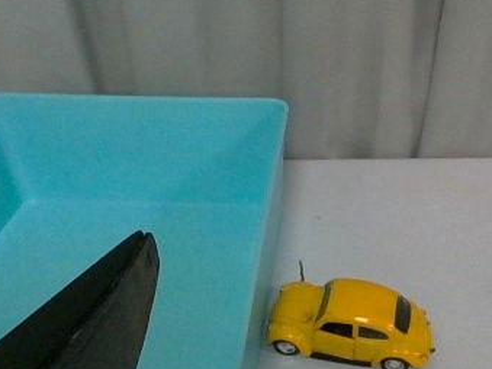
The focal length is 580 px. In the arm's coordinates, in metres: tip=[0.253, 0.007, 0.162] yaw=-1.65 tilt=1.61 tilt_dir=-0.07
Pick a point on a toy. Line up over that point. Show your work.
Toy: at (351, 326)
Where the gripper would land: below the image
Gap right in the image ~ 0.009 m
Gap up in the image ~ 0.173 m
Image right, in the arm's axes = (cos(yaw), sin(yaw)) = (cos(-1.65), sin(-1.65)) = (-0.079, -0.997)
Image up, in the arm's axes = (-sin(yaw), cos(yaw)) = (0.997, -0.079)
Move = gap right * image right + gap up * image up = 0.009 * (-0.079, -0.997) + 0.173 * (0.997, -0.079) = (0.172, -0.023) m
Target = tip + move = (0.253, 0.007) + (0.172, -0.023) = (0.425, -0.016) m
Distance to move = sqrt(0.172**2 + (-0.023)**2) = 0.174 m
Lined up to begin with (within 0.02 m)? 0.174 >= 0.02, so no
